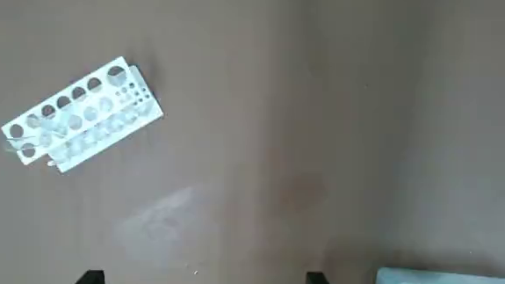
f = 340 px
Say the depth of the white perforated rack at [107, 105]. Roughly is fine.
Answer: Looks like 53cm.
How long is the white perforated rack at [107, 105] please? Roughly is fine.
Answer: Around 24cm, longest side.
